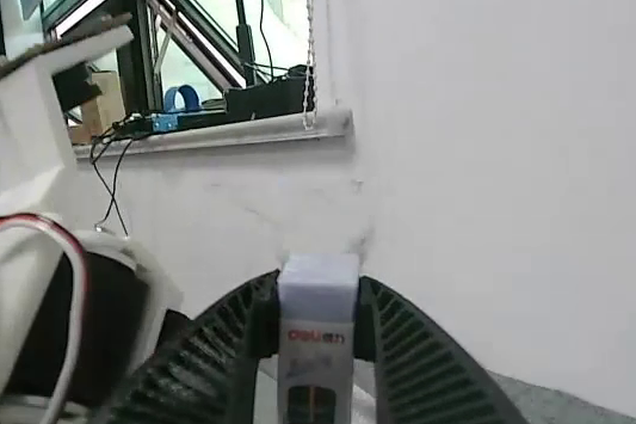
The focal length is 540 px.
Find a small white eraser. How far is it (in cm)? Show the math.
Pixel: (318, 369)
Edge pixels: (278, 357), (353, 358)
Size in the image = √((353 − 278)² + (358 − 357)²) = 75 px
Actual size ≈ 1.7 cm
Depth = focal length × actual size / size in the image = 540 × 1.7 / 75 = 12.2 cm
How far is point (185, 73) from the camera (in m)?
1.09
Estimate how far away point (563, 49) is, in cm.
43.6
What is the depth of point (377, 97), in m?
0.59
